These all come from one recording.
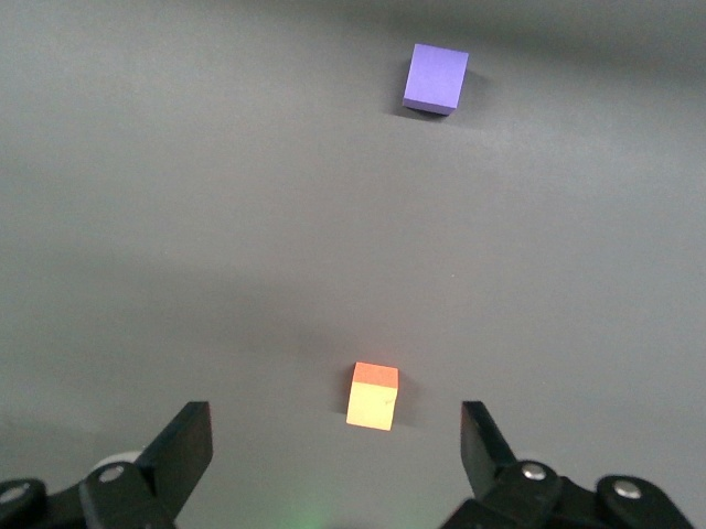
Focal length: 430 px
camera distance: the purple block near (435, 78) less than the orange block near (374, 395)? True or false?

true

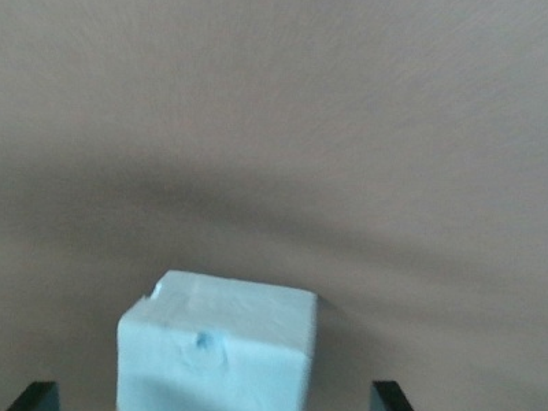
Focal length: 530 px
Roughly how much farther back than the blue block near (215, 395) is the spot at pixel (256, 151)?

~2.2 inches

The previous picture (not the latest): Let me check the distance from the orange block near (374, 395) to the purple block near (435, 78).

~15.6 inches

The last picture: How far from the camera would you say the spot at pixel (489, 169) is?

~8.1 inches

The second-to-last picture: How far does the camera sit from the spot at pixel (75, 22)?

~21.7 inches

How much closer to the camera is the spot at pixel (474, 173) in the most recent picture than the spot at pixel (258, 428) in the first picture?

17.5 inches

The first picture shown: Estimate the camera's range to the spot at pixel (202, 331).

~24.6 inches

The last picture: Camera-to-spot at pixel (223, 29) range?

~8.0 inches

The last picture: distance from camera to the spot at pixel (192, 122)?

~8.3 inches

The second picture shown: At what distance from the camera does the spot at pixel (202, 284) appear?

~8.1 inches

